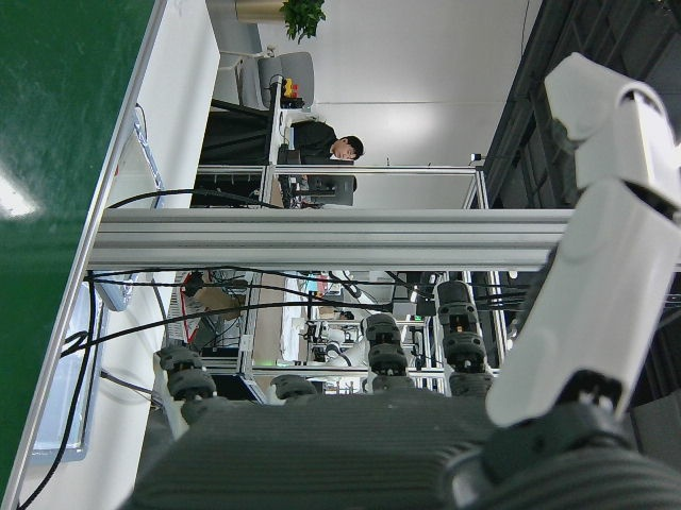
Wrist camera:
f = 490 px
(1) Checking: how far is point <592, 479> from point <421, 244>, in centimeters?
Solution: 43.5 centimeters
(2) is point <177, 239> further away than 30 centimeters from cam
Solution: yes
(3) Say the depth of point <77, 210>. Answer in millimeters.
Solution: 345 millimeters
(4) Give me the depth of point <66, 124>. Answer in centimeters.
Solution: 32.8 centimeters
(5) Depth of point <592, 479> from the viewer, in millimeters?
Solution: 76 millimeters
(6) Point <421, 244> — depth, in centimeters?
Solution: 50.6 centimeters
